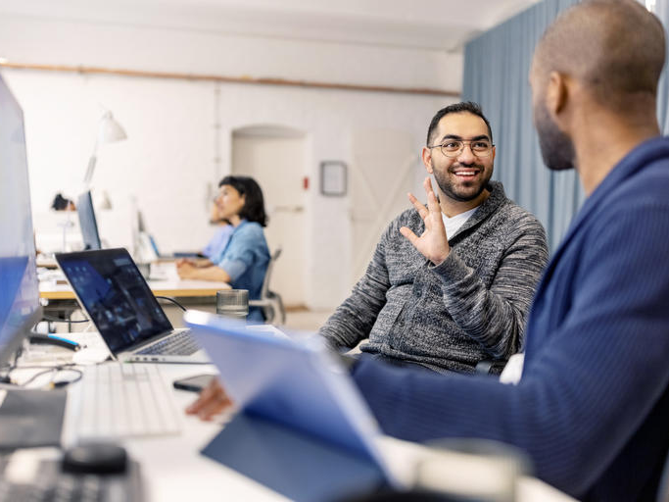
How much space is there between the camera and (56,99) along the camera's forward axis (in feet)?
24.1

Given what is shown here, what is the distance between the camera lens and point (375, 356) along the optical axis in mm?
2203

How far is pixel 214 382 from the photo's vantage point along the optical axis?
43.2 inches

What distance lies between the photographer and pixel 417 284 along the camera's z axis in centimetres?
217

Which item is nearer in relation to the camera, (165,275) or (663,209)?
(663,209)

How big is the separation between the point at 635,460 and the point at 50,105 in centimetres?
753

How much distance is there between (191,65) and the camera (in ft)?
25.4

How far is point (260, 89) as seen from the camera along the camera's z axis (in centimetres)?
790

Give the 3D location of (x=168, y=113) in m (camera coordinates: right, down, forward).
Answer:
(-1.90, -1.58, 7.66)

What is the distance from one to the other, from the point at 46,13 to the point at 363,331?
6520 mm

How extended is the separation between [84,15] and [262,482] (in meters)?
7.60

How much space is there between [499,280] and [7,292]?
1.40m

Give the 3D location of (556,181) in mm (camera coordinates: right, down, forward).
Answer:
(2154, -669, 6388)

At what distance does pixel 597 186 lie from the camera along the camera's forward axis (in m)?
1.09

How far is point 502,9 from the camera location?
732 centimetres

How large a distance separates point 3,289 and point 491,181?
1701 millimetres

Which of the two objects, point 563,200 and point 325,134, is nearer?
point 563,200

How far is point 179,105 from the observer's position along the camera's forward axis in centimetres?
768

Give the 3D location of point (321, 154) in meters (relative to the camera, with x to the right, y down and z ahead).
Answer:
(-0.16, -1.18, 8.13)

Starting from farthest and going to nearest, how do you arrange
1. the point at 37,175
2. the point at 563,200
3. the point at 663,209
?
the point at 37,175 → the point at 563,200 → the point at 663,209

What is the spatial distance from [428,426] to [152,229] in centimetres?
710

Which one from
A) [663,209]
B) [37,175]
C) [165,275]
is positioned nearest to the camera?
[663,209]
